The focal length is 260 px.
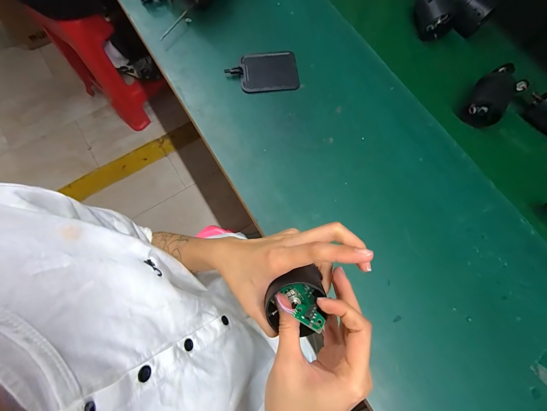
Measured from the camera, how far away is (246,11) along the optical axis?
48.3cm

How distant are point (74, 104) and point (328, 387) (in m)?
1.659

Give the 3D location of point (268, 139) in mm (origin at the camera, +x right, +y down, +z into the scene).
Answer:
(-8, -105, 410)

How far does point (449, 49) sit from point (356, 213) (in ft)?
1.581

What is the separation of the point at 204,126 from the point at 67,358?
1.089 feet

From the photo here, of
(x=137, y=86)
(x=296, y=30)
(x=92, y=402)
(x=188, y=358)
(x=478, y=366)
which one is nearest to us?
(x=92, y=402)

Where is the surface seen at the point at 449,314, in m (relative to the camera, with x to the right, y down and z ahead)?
(0.240, 0.148, 0.348)

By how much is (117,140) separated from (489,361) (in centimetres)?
148.8

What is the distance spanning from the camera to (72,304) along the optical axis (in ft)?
0.660

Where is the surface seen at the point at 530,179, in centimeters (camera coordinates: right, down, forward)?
(47.4, -4.8, 47.1)

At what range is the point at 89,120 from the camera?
4.182 feet

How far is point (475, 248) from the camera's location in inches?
14.68

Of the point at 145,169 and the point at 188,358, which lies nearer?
the point at 188,358

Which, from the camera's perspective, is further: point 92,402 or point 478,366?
point 478,366

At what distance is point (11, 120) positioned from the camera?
129.8cm

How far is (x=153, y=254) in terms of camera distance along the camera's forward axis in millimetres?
284

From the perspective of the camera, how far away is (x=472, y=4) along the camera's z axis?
46.2cm

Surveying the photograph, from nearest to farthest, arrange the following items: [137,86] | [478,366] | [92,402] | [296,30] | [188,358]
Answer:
[92,402], [188,358], [478,366], [296,30], [137,86]

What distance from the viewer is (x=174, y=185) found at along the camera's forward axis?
1.186 metres

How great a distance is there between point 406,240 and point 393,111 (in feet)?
0.714

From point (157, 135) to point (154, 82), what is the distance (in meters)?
0.259

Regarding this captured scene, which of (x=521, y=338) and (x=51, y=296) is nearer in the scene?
(x=51, y=296)

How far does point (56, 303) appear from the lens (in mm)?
193
